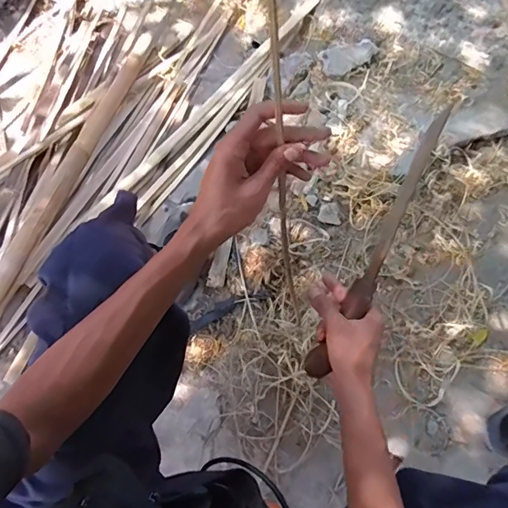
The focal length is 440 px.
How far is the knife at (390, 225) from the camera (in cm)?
55.7
